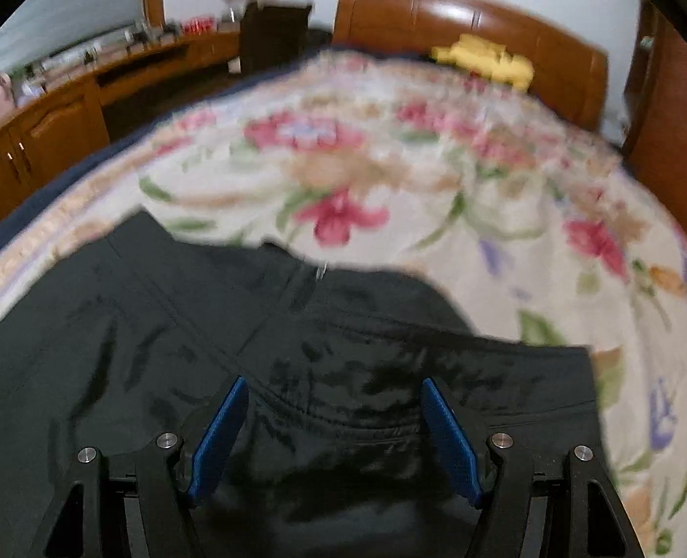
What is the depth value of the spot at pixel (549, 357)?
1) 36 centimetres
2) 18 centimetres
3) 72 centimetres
2
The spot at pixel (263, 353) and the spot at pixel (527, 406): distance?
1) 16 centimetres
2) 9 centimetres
1
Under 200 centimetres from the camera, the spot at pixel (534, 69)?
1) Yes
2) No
1
